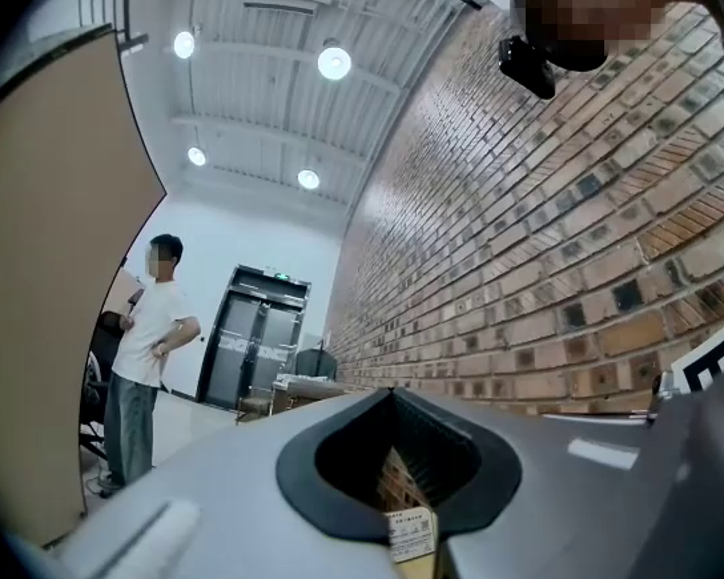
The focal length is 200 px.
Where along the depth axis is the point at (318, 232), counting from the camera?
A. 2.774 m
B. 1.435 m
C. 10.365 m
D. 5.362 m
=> D
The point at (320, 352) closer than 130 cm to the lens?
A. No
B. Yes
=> A
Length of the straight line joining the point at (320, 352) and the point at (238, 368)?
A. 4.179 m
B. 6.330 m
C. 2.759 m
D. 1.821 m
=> C
